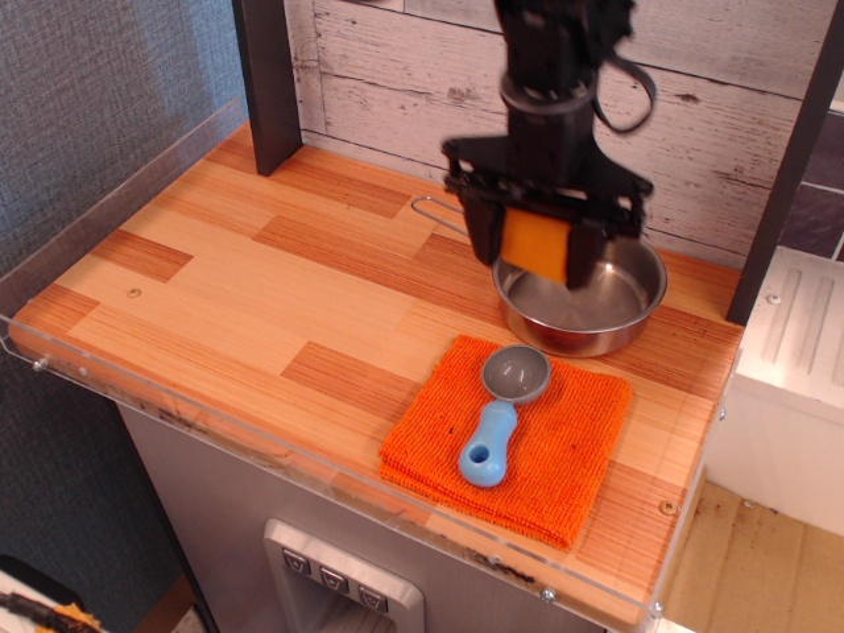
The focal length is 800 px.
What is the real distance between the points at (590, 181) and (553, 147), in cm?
2.6
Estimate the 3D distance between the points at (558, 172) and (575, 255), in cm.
4.8
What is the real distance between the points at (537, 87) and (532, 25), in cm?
2.7
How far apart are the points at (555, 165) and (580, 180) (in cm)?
1.6
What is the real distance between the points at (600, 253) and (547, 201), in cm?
3.6
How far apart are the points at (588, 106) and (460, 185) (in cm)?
7.4
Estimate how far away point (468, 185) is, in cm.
39.3
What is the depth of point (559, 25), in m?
0.307
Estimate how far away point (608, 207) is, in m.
0.372
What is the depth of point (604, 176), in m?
0.368
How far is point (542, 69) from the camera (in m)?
0.326
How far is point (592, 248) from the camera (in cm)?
38.3
